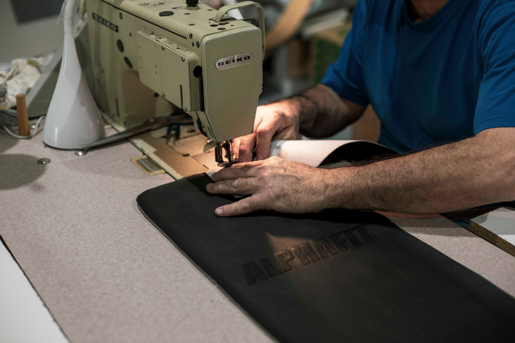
Taking depth into account, what's the distance between the wooden handle tool at (22, 116) and the spot at pixel (421, 265)? Roughly is fine. Answer in a sentence.
Answer: The vector from the wooden handle tool at (22, 116) to the spot at pixel (421, 265) has a length of 0.8m.
Please compute the straight-line distance between the spot at pixel (323, 195) and the spot at pixel (135, 96). Roughly is fine. Answer in a sentence.
Answer: The straight-line distance between the spot at pixel (323, 195) and the spot at pixel (135, 96) is 0.5m.
Depth estimate for the wooden handle tool, please. Roughly is fine. Answer in a sentence.
Answer: Judging by eye, the wooden handle tool is 1.4m from the camera.
Depth reading at the spot at pixel (61, 107)? Roughly is fine. Tell me briefly.
Answer: The spot at pixel (61, 107) sits 1.4m from the camera.
How far back from the lens is the spot at pixel (323, 195)? Roughly is fine. Answer in a sentence.
Answer: From where the picture was taken, the spot at pixel (323, 195) is about 1.2m away.
